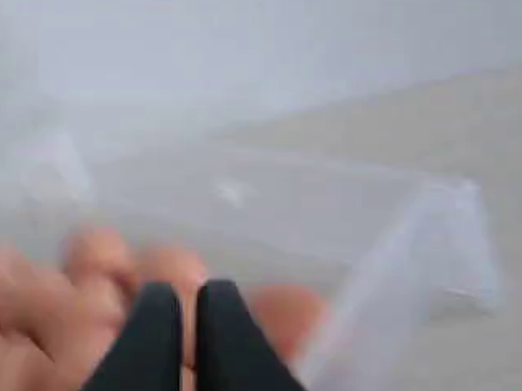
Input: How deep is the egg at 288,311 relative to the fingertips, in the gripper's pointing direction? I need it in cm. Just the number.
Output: 23.3
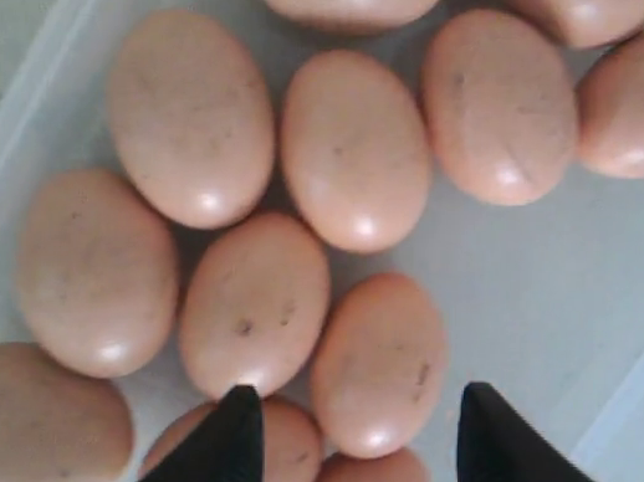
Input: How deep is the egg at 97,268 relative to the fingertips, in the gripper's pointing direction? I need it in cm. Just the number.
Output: 4.5
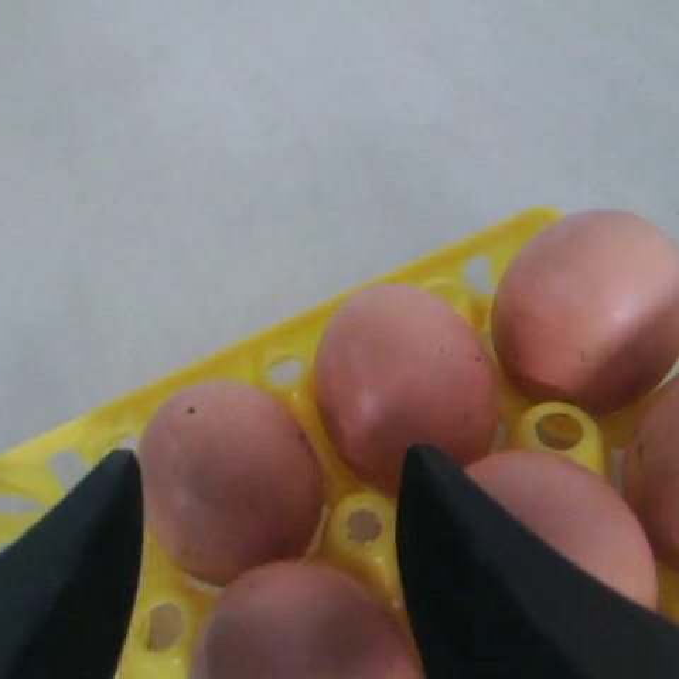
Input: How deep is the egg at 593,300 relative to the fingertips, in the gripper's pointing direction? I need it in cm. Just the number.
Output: 4.1
